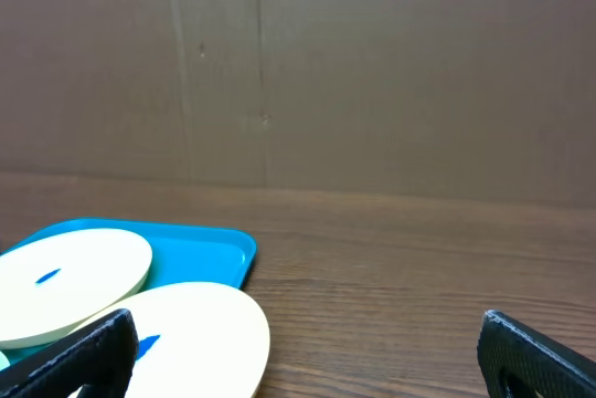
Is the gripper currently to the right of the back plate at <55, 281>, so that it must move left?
Yes
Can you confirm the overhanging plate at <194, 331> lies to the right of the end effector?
No
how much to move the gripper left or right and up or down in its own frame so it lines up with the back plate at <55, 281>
Left by 0.283 meters, down by 0.180 meters
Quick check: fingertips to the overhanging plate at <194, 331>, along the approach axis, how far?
0.168 meters
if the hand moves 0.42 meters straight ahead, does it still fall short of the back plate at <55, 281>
No
